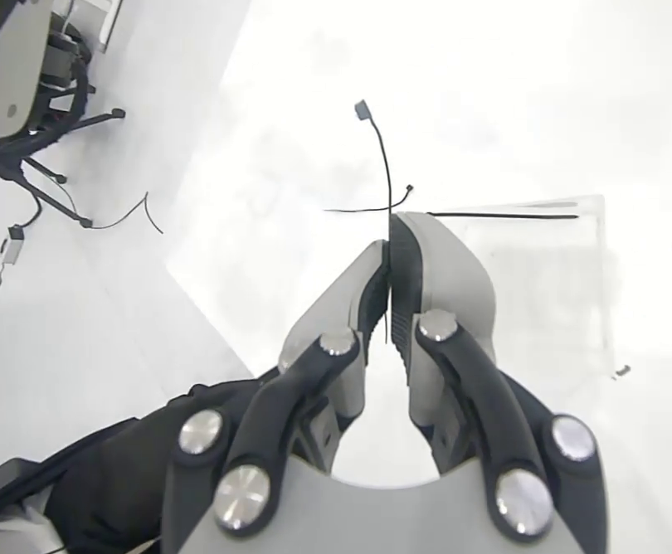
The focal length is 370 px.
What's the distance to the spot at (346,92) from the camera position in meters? 0.323
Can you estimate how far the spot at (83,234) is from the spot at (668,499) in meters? 2.782
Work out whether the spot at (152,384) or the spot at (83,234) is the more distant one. spot at (83,234)
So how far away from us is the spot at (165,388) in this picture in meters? 1.862
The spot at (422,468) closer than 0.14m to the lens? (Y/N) N
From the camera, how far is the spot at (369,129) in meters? 0.308
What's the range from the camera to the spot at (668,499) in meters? 0.190
